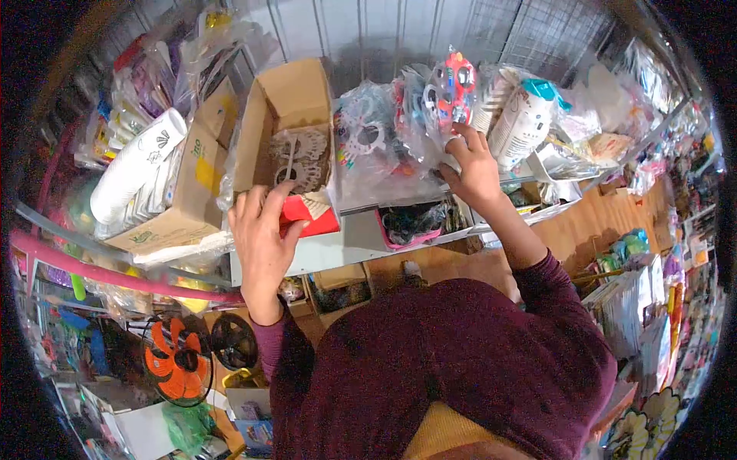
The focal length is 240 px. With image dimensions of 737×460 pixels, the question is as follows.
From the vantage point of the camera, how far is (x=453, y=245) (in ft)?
4.393

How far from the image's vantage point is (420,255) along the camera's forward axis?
140.4 centimetres

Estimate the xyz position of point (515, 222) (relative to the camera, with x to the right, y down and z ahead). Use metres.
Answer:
(0.221, -0.016, 0.316)

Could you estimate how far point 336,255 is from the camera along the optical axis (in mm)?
883

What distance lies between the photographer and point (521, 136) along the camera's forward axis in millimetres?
304

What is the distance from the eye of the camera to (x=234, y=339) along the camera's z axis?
114.5cm

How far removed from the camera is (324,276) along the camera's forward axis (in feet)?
3.358

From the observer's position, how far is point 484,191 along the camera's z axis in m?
0.301

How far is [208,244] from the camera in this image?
35.9 cm

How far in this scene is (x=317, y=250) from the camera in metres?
0.885

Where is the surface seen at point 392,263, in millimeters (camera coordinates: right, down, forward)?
(125, 180, 1403)

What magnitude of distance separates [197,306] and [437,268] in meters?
1.323

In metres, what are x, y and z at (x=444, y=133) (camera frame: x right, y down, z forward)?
(0.112, -0.153, 0.326)

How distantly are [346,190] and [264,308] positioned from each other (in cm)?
23.2
